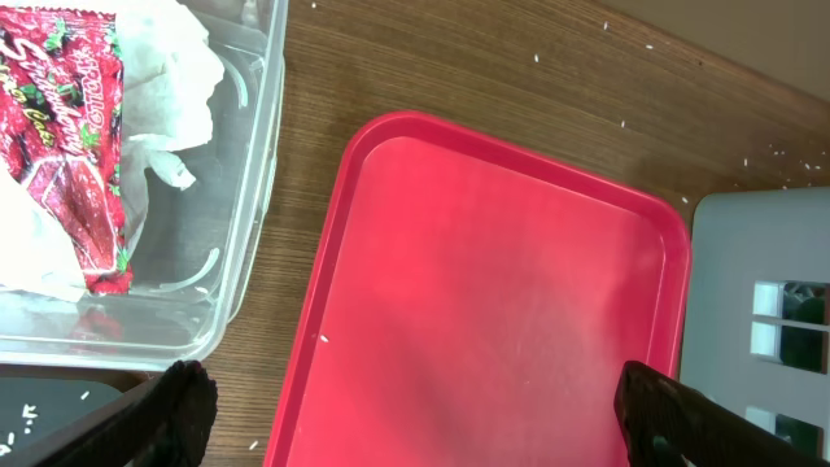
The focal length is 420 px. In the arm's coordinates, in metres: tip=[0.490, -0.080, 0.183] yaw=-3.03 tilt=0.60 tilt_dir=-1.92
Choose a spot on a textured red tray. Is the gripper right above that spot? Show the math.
Textured red tray: at (497, 286)
Going straight down, the gripper lands at: (329, 305)
Error right in the picture ≈ 0.122 m
Error up in the picture ≈ 0.011 m
Picture right, in the arm's axes = (cos(yaw), sin(yaw)) = (cos(-3.03), sin(-3.03)) = (-0.994, -0.111)
Picture up, in the arm's axes = (-sin(yaw), cos(yaw)) = (0.111, -0.994)
Move = error right × picture right + error up × picture up = 0.122 × (-0.994, -0.111) + 0.011 × (0.111, -0.994) = (-0.120, -0.024) m
Target = tip + move = (0.490, -0.080) + (-0.120, -0.024) = (0.370, -0.104) m
Length of the move = √((-0.120)² + (-0.024)²) = 0.122 m
Lined up (within 0.02 m)? 0.122 ≥ 0.02, so no
